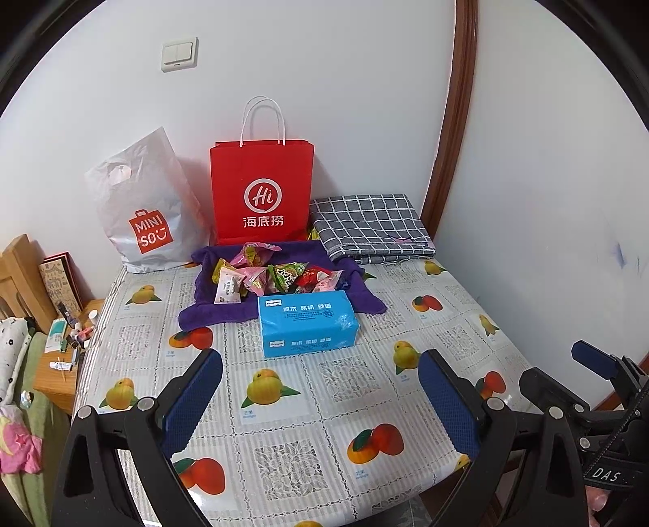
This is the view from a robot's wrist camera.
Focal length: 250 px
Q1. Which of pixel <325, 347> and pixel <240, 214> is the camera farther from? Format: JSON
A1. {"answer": "pixel <240, 214>"}

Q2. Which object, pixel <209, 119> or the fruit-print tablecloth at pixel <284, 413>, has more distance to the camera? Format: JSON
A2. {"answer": "pixel <209, 119>"}

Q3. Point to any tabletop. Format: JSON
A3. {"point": [307, 409]}

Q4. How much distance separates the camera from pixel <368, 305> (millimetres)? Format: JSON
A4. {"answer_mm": 489}

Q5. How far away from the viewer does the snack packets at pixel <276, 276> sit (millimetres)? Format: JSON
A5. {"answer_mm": 453}

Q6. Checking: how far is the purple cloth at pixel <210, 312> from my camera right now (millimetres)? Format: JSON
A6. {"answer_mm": 411}

